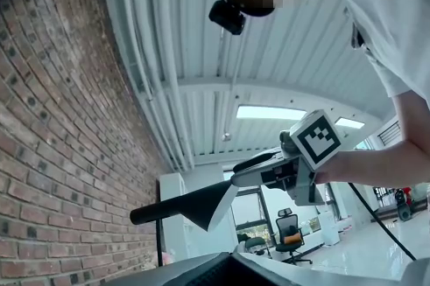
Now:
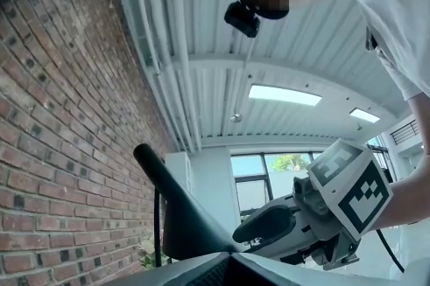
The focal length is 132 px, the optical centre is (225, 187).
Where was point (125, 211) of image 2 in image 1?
[125, 234]
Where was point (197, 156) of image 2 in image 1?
[190, 173]
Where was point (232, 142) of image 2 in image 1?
[224, 158]
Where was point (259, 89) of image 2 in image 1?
[246, 109]
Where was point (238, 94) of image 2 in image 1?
[227, 114]
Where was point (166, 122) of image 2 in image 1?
[160, 143]
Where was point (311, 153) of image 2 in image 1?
hidden
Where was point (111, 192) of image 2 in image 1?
[112, 218]
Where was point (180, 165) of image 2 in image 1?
[175, 185]
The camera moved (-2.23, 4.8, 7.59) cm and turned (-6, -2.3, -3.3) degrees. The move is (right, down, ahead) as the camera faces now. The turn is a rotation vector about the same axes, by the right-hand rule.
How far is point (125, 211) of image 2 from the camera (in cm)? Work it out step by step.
Match in image 1: (125, 234)
Lens distortion: too large to triangulate
Estimated depth ≈ 75.6 cm
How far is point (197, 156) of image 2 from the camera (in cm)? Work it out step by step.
Match in image 1: (190, 173)
Lens distortion: small
Corrected for the turn = (190, 173) rotated by (6, 2.3, 3.3) degrees = (196, 157)
Disparity in x = 196 − 197 = -1 px, too small to triangulate
Estimated depth ≈ 299.4 cm
